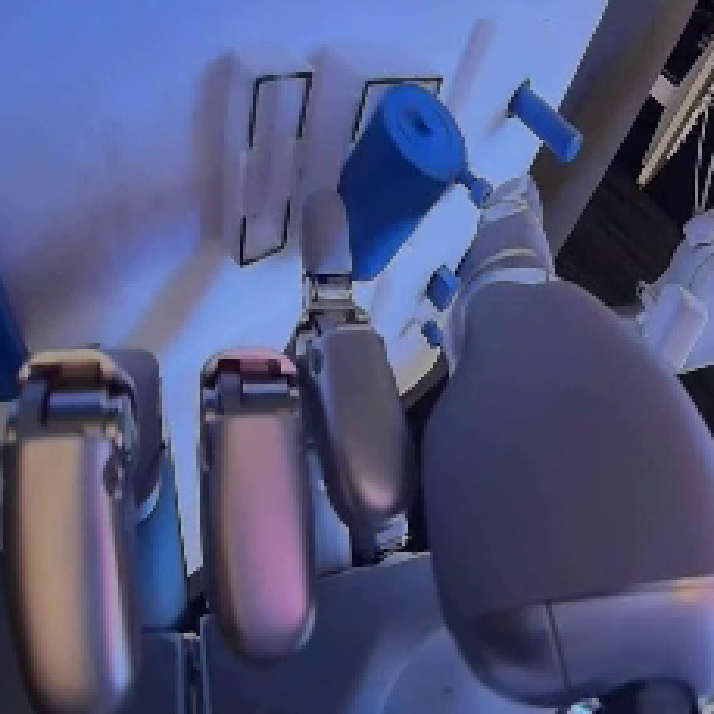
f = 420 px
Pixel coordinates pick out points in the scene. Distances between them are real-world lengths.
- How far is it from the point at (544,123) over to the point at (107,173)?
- 200mm.
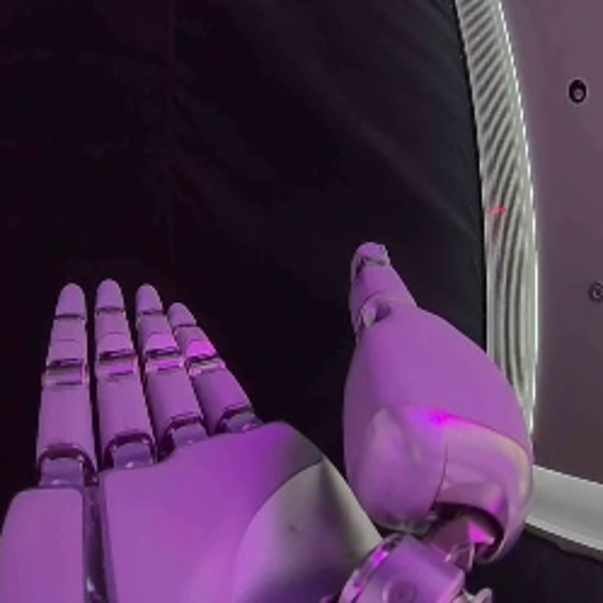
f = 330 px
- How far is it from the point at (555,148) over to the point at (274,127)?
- 1175mm.
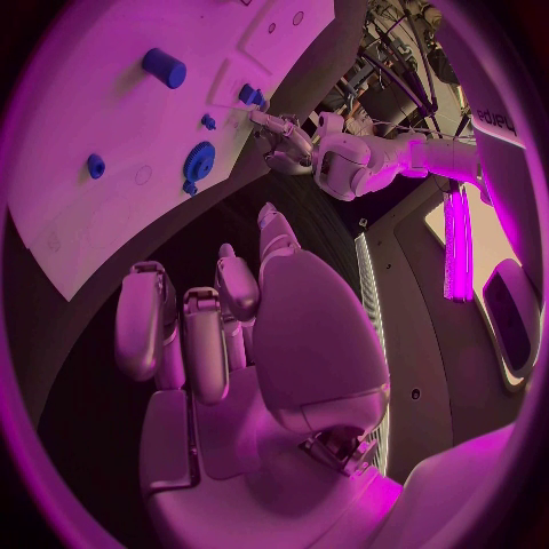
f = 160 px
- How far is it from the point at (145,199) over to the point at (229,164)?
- 214mm.
